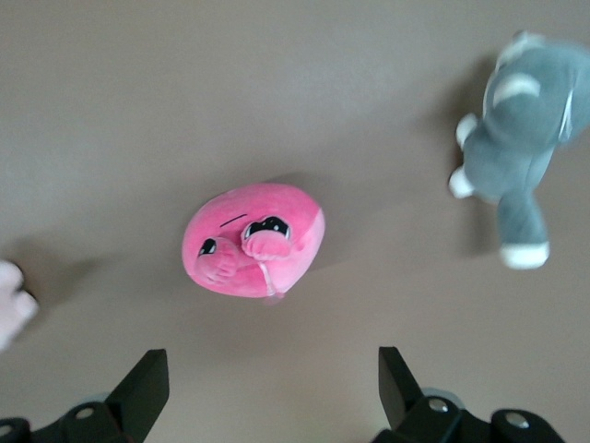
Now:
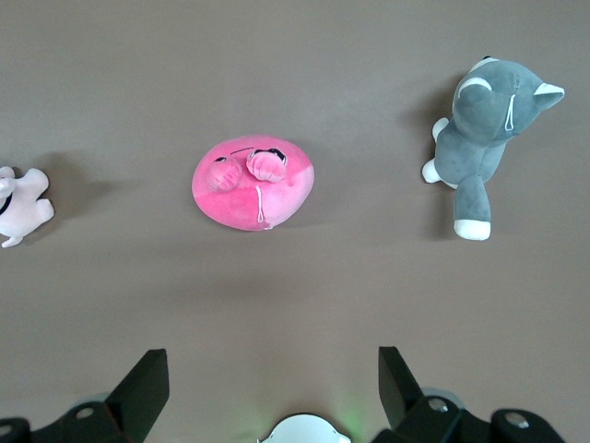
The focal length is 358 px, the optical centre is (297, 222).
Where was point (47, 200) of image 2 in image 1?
[25, 293]
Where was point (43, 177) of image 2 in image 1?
[13, 270]
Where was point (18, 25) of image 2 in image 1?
out of view
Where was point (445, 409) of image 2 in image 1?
on the gripper
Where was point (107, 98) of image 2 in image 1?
[62, 166]
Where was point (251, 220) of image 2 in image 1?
[260, 293]
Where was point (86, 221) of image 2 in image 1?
[75, 305]
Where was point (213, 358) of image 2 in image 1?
[247, 418]
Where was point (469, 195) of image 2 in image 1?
[517, 215]
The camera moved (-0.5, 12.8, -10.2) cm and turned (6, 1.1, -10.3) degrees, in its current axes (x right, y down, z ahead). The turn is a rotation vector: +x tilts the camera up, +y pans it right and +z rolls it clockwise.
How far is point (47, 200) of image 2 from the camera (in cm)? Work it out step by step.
Same point in image 1: (25, 293)
Lens distortion: small
With the camera's turn undone = (25, 293) rotated by (-6, -1.1, 10.3) degrees = (-4, 281)
Shift in y = 281 - 200 = 81 px
Pixels from centre = 281 - 222 = 59 px
Depth = (focal length · move down - pixels from centre · move ahead) / shift = (358 · 12.8 - 59 · (-10.2)) / 81 = (4582.4 - (-601.8)) / 81 = 5184.2 / 81 = 64.0 cm
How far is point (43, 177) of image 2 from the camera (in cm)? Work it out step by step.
Same point in image 1: (13, 270)
Lens distortion: small
With the camera's turn undone = (13, 270) rotated by (-6, -1.1, 10.3) degrees = (-10, 256)
Shift in y = 256 - 177 = 79 px
Pixels from centre = 256 - 222 = 34 px
Depth = (focal length · move down - pixels from centre · move ahead) / shift = (358 · 12.8 - 34 · (-10.2)) / 79 = (4582.4 - (-346.8)) / 79 = 4929.2 / 79 = 62.4 cm
